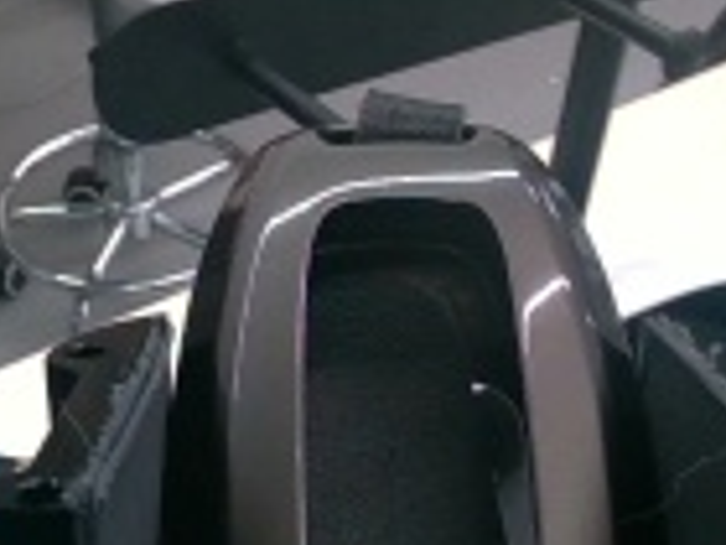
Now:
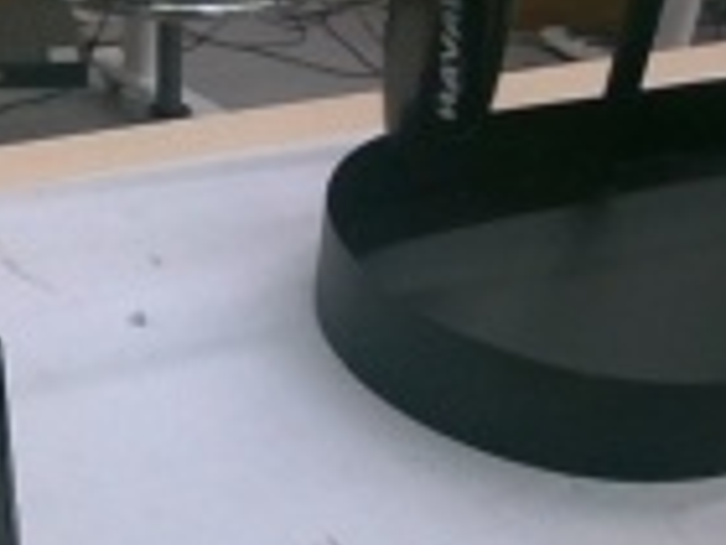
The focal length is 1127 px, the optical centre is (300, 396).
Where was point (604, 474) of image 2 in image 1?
out of view
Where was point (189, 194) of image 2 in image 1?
out of view
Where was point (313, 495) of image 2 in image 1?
out of view
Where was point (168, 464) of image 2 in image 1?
out of view
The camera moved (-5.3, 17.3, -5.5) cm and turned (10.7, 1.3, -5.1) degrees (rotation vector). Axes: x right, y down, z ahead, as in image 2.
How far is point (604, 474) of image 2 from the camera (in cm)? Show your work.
Match in image 1: out of view, so can't triangulate
Depth ≈ 27.5 cm
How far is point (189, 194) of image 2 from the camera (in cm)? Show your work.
Match in image 1: out of view, so can't triangulate
Depth ≈ 38.8 cm
